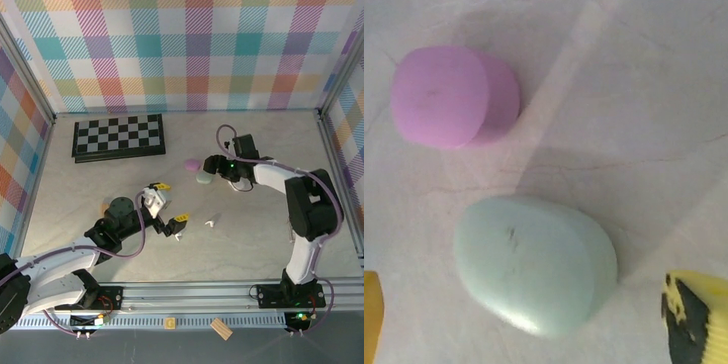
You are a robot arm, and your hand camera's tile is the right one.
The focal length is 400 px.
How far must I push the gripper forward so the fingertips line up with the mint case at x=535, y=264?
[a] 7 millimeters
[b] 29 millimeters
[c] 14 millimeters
b
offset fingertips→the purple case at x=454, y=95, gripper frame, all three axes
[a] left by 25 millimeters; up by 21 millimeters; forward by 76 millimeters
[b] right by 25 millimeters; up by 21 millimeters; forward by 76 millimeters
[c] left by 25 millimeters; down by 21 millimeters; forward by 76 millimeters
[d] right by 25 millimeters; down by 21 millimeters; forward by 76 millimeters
a
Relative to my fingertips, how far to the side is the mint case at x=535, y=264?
right by 5 millimeters
